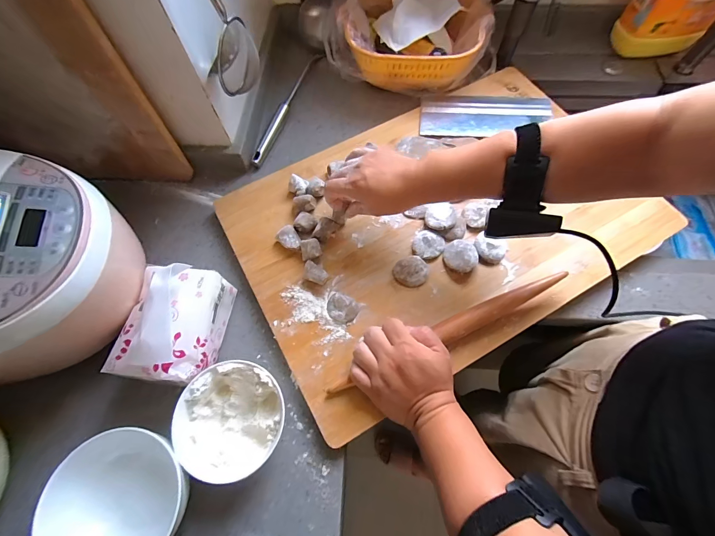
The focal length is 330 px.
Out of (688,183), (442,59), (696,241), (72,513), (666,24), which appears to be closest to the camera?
(688,183)

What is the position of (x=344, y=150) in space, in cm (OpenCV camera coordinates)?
(-2.1, -18.8, 52.7)

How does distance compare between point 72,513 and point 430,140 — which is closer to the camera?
point 72,513

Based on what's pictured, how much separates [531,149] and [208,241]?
0.432m

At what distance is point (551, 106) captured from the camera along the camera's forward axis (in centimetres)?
55.0

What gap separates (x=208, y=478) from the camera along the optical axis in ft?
1.067

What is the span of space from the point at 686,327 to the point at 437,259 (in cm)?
26.1

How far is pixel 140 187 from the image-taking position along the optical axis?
0.538 meters

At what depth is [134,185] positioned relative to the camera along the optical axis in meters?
0.541

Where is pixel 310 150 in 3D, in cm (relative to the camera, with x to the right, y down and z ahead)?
(-8.1, -20.4, 57.6)

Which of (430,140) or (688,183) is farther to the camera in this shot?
(430,140)

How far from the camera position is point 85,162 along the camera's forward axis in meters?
0.512

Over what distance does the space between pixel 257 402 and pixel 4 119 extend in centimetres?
51.3

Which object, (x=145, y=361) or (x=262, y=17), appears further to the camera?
(x=262, y=17)

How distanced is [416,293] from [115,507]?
38.7cm

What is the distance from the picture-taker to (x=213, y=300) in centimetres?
39.1

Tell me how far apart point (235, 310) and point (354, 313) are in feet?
0.535

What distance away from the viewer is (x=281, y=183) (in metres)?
0.505

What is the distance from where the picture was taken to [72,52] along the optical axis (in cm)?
35.7

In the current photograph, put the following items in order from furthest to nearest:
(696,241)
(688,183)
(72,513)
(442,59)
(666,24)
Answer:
(696,241), (666,24), (442,59), (72,513), (688,183)

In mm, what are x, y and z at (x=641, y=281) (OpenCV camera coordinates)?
(389, 18, 453)

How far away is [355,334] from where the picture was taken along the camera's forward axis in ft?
1.338

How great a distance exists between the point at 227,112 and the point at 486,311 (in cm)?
48.1
